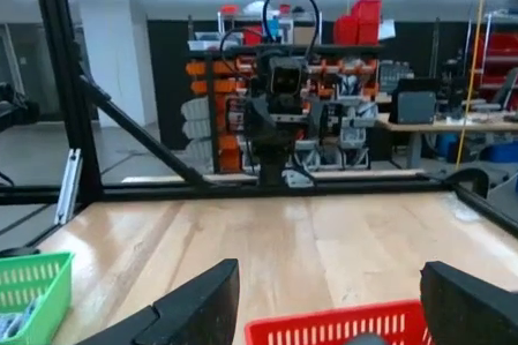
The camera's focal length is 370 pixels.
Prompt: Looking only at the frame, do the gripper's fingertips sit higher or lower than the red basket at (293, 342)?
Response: Higher.

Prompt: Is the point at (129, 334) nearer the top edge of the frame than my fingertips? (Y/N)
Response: N.

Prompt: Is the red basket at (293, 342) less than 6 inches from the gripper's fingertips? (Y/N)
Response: N.

